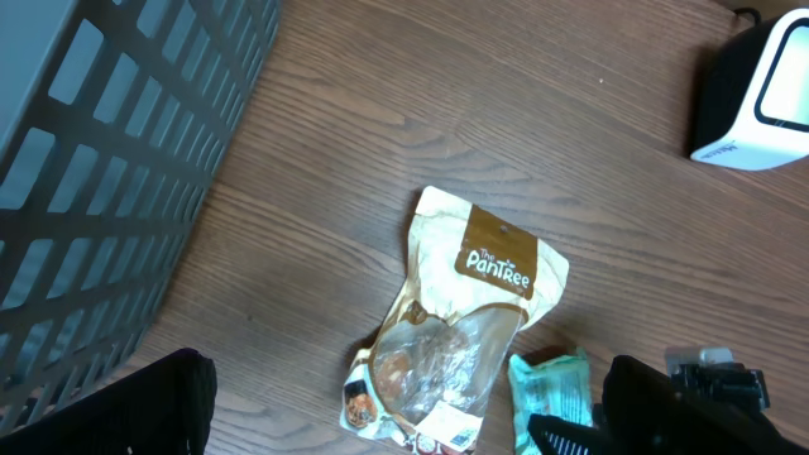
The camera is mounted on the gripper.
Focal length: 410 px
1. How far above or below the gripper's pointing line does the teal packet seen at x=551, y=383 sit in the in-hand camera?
204 millimetres down.
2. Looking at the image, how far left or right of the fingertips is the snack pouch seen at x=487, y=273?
66 millimetres to the right.
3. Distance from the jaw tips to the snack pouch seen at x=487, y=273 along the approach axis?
211 millimetres.
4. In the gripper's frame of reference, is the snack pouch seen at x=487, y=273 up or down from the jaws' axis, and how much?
106 millimetres down.
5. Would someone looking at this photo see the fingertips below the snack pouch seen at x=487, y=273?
Yes.
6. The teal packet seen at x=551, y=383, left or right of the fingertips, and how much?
127 millimetres to the right.
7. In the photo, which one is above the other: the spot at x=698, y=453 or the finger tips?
The finger tips.
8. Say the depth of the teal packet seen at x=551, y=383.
354 millimetres.
